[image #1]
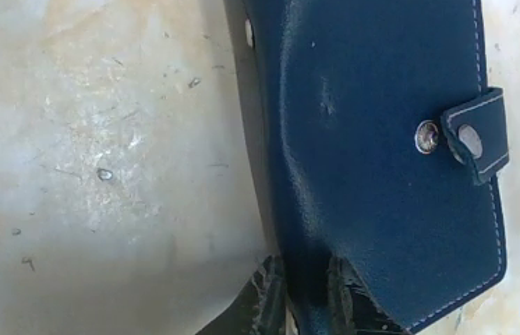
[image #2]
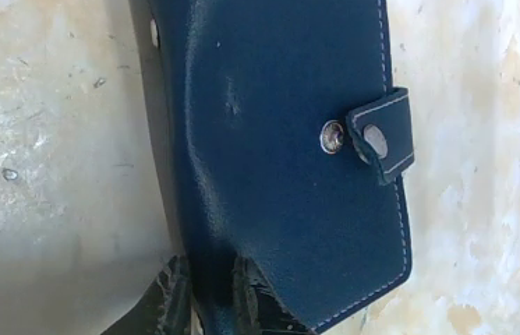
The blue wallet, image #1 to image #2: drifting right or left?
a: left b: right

a

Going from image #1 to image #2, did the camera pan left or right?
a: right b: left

a

